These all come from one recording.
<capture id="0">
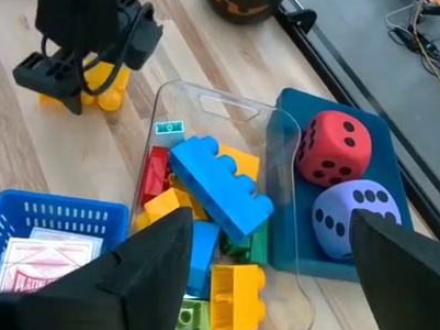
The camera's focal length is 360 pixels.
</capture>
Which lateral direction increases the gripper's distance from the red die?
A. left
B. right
A.
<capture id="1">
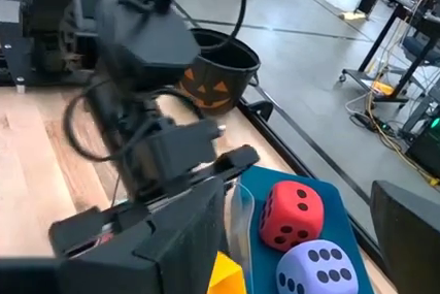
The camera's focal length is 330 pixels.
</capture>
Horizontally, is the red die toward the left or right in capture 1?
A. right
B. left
A.
